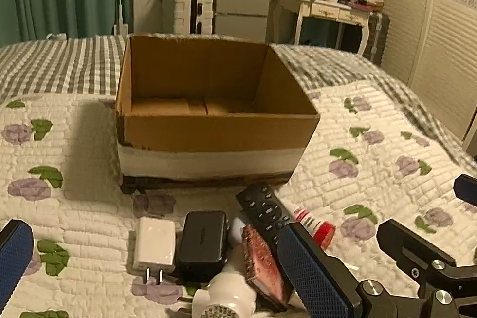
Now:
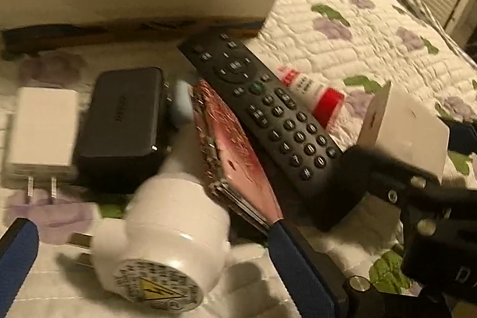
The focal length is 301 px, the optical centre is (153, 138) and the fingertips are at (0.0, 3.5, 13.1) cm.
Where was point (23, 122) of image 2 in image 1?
[143, 239]
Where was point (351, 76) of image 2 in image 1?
[351, 205]
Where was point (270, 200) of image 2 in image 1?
[278, 289]
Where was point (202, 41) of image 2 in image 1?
[250, 193]
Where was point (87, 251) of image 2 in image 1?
[187, 304]
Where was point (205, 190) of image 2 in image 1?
[245, 280]
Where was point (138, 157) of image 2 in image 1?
[211, 263]
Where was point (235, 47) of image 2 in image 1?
[270, 197]
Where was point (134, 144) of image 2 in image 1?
[209, 256]
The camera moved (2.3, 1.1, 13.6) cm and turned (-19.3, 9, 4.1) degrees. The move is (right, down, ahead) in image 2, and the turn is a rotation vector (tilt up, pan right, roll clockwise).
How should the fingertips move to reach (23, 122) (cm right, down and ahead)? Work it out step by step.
Same point in image 1: (143, 239)
Lens distortion: too large to triangulate
Estimated depth: about 15.8 cm
Right of the camera: about -7.3 cm
Down from the camera: about -0.9 cm
From the fingertips = (right, down, depth) - fingertips = (-7.3, -0.9, 15.8) - (0.0, 3.5, 13.1) = (-7.3, -4.4, 2.7) cm
Between the fingers? no
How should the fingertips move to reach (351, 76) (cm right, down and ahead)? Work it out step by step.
Same point in image 1: (351, 205)
Lens distortion: too large to triangulate
Estimated depth: about 22.0 cm
Right of the camera: about 17.6 cm
Down from the camera: about -5.5 cm
From the fingertips = (right, down, depth) - fingertips = (17.6, -5.5, 22.0) - (0.0, 3.5, 13.1) = (17.6, -9.0, 8.9) cm
Between the fingers? no
